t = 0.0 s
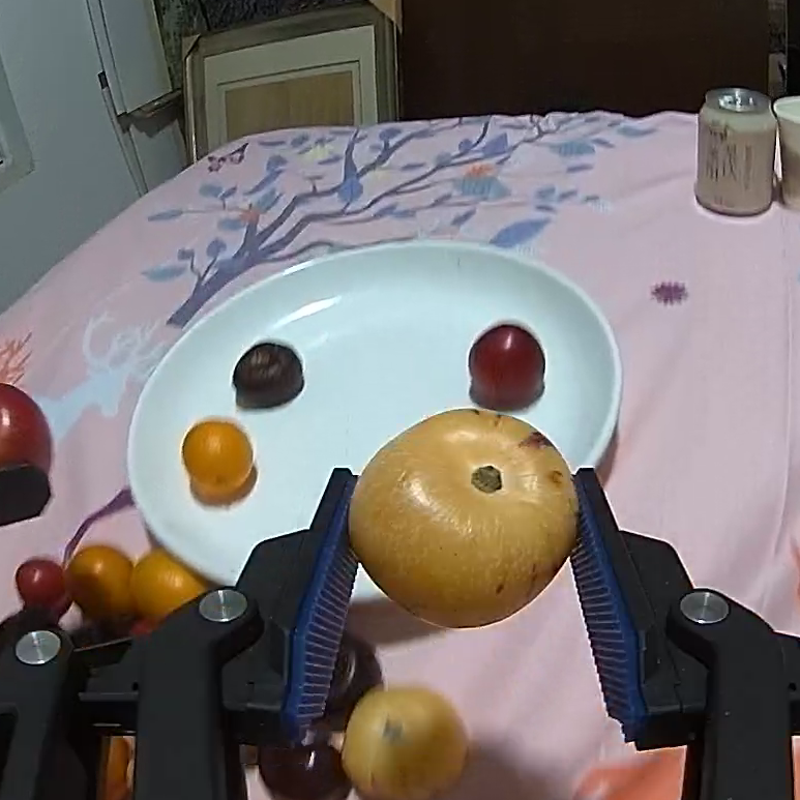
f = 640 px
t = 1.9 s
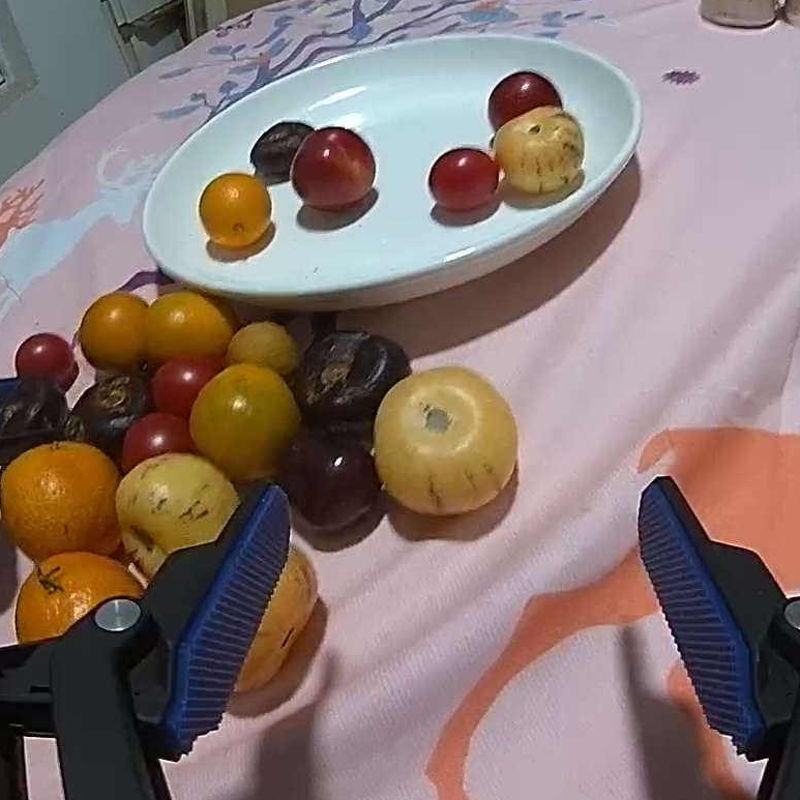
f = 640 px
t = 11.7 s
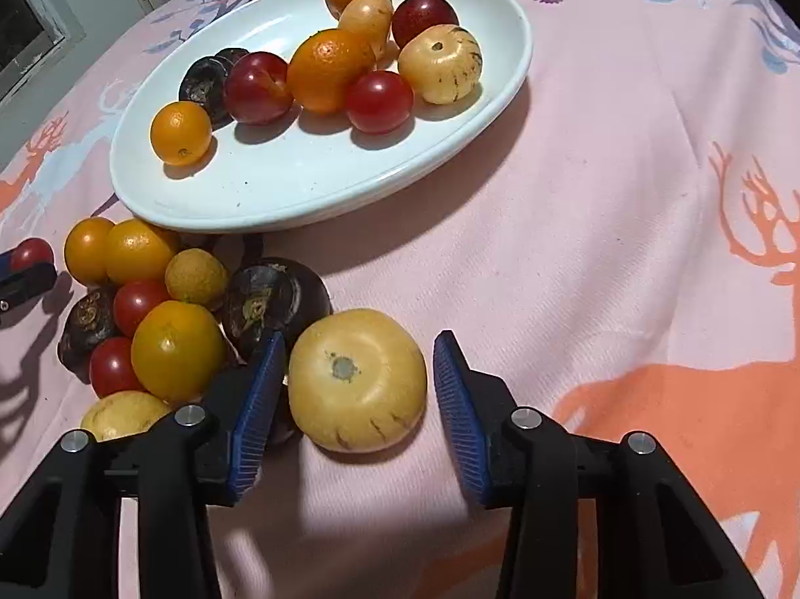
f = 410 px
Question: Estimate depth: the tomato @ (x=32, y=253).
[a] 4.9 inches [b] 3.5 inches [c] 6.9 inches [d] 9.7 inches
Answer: [c]

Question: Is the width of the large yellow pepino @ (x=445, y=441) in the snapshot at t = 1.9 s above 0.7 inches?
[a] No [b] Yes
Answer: [b]

